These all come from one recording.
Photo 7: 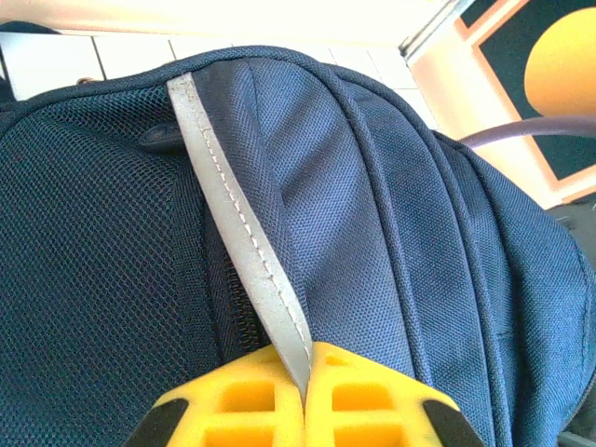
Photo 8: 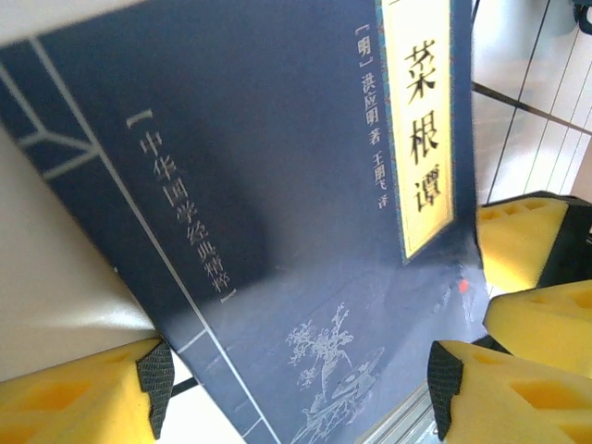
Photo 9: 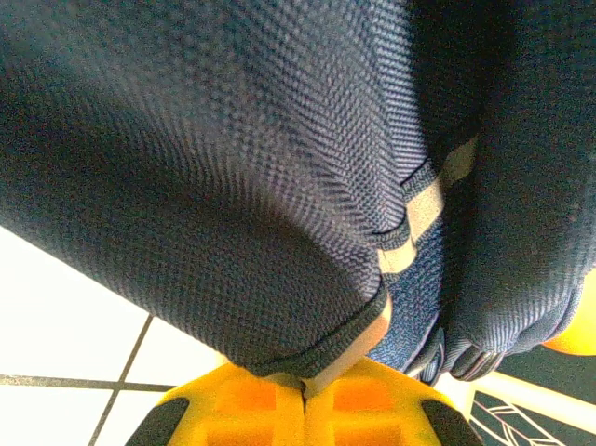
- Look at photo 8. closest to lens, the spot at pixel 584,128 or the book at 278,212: The book at 278,212
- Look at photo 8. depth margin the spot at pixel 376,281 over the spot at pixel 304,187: 3.8cm
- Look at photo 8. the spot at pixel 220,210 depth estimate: 8.3cm
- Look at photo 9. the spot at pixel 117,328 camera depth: 15.7cm
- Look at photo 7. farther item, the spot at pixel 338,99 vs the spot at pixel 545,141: The spot at pixel 545,141
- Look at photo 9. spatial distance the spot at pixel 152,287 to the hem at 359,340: 3.6cm
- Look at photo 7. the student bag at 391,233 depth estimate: 11.8cm
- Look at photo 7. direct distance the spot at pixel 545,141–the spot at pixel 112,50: 73.6cm
